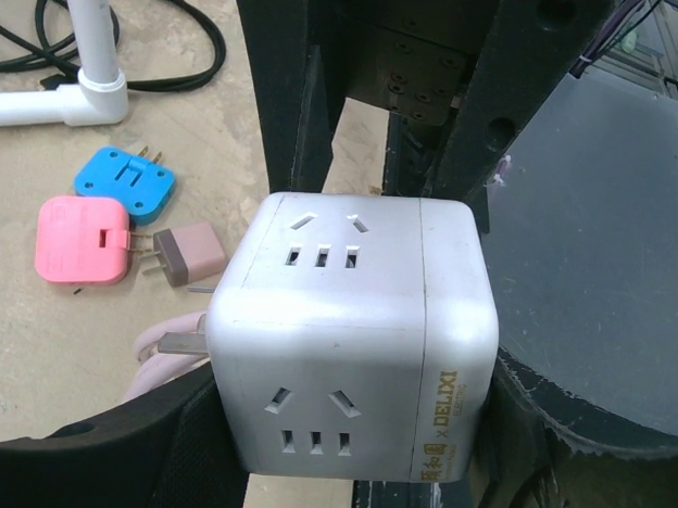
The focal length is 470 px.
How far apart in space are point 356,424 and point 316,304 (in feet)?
0.095

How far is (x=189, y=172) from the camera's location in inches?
17.49

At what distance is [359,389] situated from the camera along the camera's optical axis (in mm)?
93

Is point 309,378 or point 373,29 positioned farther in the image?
point 373,29

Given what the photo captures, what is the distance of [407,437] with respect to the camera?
0.328 feet

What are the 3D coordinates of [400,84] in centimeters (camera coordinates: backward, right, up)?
(-16.0, 2.2, 5.9)

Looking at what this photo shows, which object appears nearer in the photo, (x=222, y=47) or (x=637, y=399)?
(x=637, y=399)

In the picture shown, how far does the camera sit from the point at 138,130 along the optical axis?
1.479ft

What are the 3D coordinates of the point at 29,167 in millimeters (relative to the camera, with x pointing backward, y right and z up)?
(-406, -247, 70)

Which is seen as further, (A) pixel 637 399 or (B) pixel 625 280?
(B) pixel 625 280

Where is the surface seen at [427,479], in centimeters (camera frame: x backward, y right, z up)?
(-10.8, 2.1, -5.4)

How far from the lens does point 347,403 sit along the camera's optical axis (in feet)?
0.317

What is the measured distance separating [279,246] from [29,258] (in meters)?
0.341

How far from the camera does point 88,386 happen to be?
1.114 ft

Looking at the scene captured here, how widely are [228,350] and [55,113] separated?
1.343ft

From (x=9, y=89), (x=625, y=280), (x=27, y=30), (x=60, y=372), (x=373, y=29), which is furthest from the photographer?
(x=625, y=280)

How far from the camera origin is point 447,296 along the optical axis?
0.090 m

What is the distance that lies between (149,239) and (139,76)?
7.25 inches

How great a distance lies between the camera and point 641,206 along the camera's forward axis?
1.971 ft

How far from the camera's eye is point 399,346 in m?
0.087

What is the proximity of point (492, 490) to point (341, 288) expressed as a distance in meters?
0.054

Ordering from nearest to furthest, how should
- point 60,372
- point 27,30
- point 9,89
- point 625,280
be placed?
point 60,372, point 9,89, point 27,30, point 625,280

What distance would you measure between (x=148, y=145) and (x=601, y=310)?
1.623 feet
